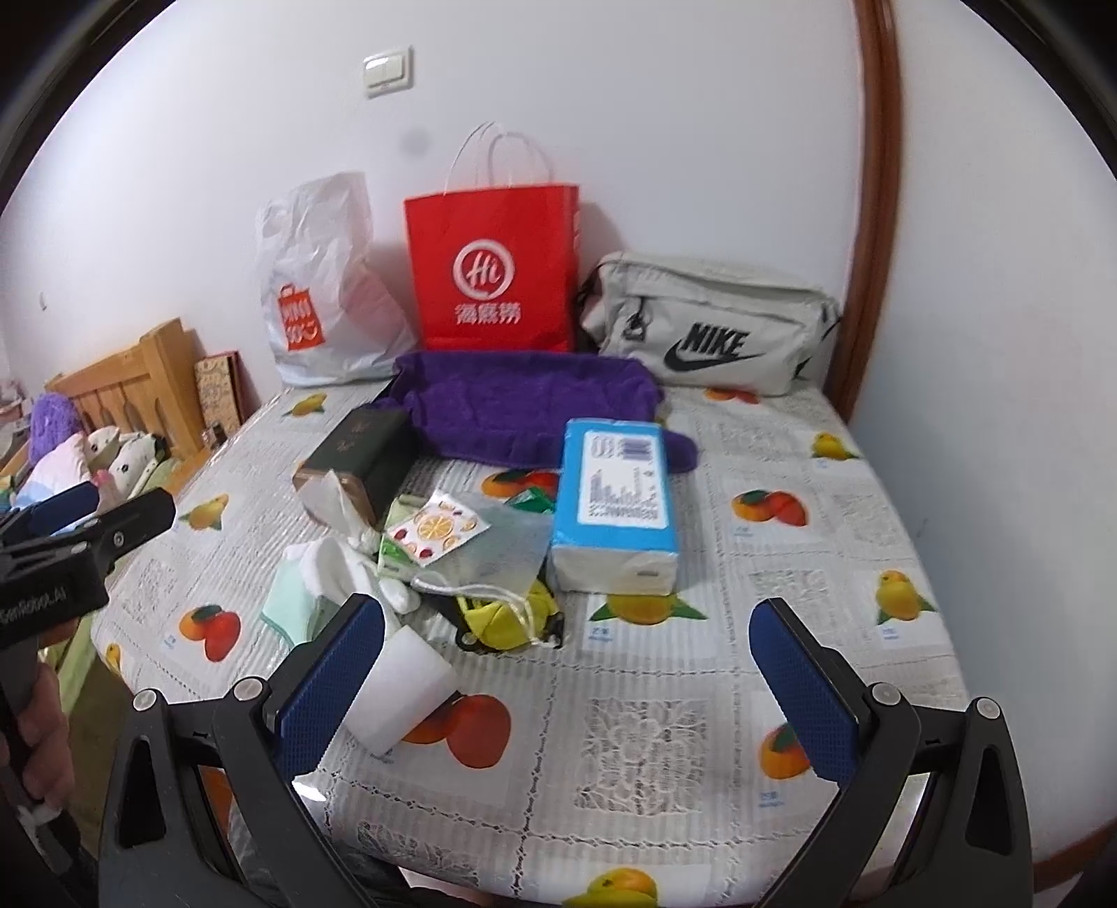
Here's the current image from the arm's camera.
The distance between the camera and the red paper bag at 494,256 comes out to 52.5 cm.
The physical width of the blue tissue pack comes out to 8.7 cm.
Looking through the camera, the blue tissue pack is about 30.6 cm away.
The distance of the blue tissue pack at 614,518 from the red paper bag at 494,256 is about 41.4 cm.
